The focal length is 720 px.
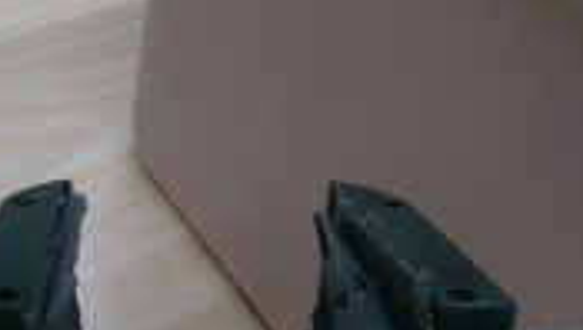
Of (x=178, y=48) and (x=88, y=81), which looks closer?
(x=178, y=48)

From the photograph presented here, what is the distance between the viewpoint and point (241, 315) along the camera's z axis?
201 millimetres

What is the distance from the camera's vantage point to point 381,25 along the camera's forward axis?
0.135 meters

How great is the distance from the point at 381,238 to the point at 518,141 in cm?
4.0

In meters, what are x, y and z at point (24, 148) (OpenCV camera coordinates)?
(-0.085, -0.006, 0.221)

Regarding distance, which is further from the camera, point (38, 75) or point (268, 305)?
point (38, 75)

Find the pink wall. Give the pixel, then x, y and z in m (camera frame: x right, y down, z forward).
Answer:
(501, 125), at (0.032, -0.006, 0.124)

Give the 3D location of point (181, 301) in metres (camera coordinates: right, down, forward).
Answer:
(-0.031, 0.038, 0.199)

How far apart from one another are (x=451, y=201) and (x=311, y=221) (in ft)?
0.132

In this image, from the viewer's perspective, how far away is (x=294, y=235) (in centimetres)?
17.6

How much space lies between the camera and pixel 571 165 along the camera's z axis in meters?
0.118

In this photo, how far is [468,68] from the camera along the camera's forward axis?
125mm

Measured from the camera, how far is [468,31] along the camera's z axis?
122 mm

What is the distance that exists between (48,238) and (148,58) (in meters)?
0.122

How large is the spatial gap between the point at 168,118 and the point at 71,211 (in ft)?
0.352

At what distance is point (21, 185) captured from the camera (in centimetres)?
21.0

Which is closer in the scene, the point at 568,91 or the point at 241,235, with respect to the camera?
the point at 568,91

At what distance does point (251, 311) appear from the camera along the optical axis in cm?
20.3
